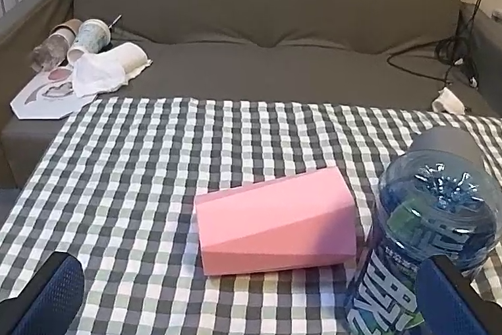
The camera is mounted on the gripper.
Query: To crop the blue bottle near 437,203 out of this picture while leaving the pink block near 294,221 in, which edge, left or right, should the crop come from?
Result: right
Query: Consider two statements: the blue bottle near 437,203 is to the right of the pink block near 294,221, and the blue bottle near 437,203 is to the left of the pink block near 294,221. Which statement fails, the second claim or the first claim?
Result: the second claim
